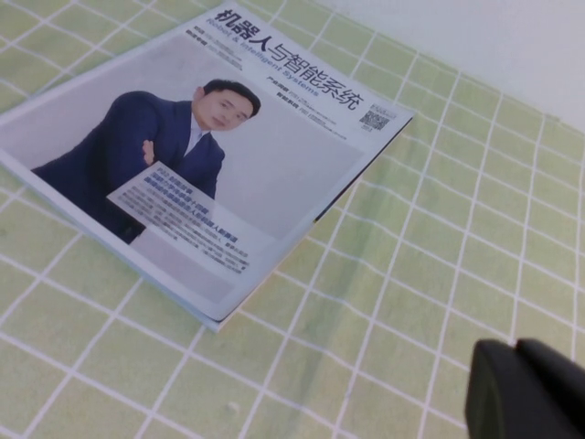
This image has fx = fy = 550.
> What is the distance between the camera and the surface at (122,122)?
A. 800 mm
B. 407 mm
B
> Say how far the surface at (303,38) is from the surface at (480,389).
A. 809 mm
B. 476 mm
B
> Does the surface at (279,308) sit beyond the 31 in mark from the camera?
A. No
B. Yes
A
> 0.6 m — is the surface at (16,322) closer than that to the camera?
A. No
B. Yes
B
